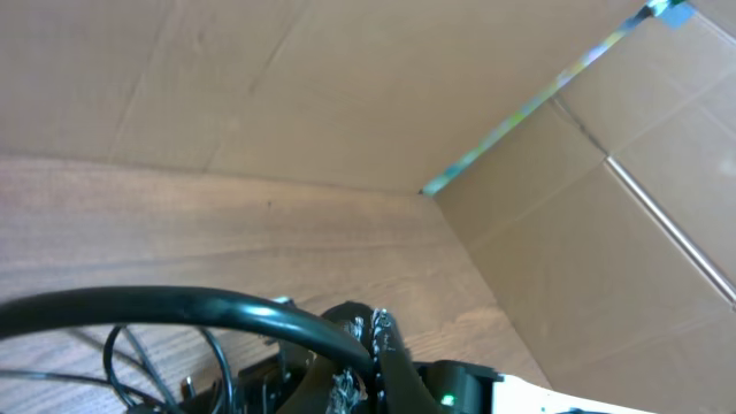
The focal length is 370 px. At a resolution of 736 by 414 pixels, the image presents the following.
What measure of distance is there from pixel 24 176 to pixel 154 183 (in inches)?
5.75

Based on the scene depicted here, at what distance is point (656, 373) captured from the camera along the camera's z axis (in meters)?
0.829

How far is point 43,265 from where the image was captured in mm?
402

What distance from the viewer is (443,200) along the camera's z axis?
1173 millimetres

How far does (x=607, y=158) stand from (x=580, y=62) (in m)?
0.254

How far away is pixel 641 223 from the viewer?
2.803ft

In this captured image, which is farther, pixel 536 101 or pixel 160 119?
pixel 536 101

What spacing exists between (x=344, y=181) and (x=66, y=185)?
1.727 feet

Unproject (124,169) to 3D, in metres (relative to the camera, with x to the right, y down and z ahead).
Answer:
(-0.355, -0.056, 0.539)

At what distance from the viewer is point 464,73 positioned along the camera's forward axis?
0.759m

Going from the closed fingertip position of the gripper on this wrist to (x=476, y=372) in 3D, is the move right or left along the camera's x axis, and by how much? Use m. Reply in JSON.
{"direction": "right", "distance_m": 0.098}

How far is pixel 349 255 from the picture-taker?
75.3 centimetres

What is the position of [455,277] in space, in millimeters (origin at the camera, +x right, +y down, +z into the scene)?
(228, 183, 980)

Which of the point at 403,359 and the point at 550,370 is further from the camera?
the point at 550,370

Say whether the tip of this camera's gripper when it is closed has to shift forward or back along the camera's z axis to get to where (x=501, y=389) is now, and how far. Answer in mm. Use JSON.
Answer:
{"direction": "forward", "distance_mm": 222}

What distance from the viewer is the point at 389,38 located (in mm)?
593

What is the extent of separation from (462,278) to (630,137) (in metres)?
0.526

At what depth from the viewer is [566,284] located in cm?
94.7

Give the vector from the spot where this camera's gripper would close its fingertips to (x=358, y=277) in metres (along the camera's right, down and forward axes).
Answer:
(-0.020, 0.102, 0.631)

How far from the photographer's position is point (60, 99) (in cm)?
43.2

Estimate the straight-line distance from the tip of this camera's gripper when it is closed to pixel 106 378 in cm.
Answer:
41.3

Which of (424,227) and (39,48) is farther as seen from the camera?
(424,227)

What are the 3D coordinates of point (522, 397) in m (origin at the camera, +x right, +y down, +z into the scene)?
(0.129, 0.159, 0.310)

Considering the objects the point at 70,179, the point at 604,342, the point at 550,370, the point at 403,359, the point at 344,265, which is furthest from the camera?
the point at 550,370

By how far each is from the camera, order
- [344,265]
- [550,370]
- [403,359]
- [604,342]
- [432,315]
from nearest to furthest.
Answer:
[403,359] → [344,265] → [432,315] → [604,342] → [550,370]

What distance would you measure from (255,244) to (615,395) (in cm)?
89.7

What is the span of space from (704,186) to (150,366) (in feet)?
3.461
